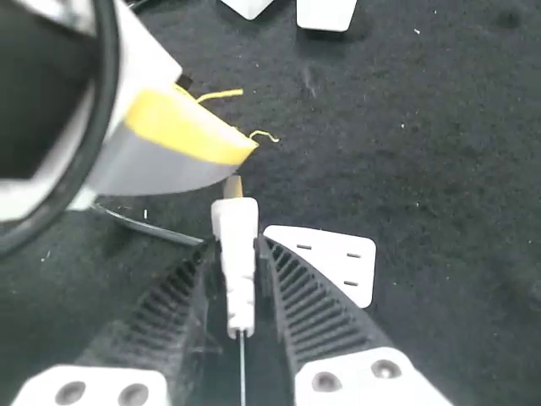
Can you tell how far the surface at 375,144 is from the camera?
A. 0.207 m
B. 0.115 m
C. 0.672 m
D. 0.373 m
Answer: A
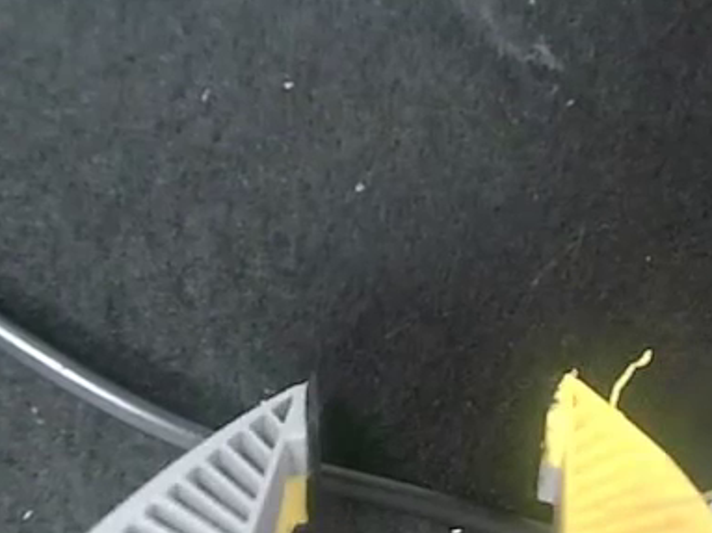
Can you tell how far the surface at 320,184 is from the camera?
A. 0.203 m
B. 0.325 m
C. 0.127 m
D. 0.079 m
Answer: C
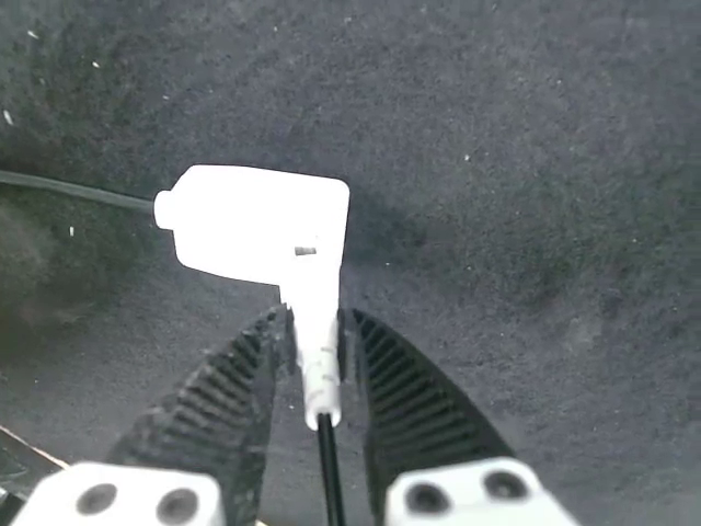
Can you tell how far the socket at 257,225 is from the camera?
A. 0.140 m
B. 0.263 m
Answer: A
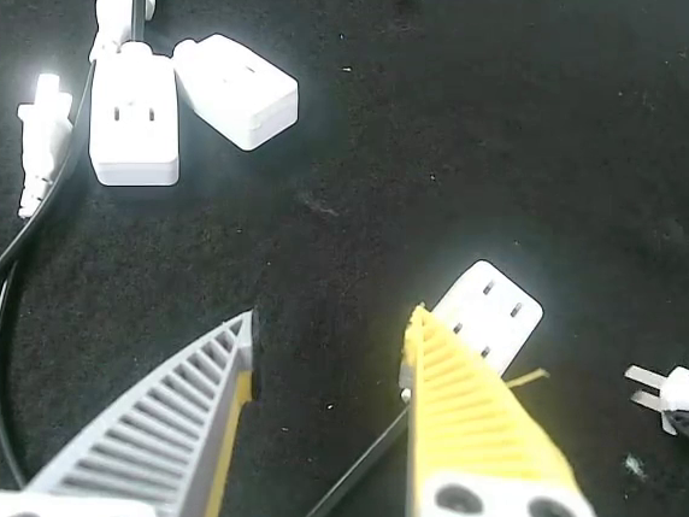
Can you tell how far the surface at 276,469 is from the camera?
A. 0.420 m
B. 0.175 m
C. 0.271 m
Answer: B
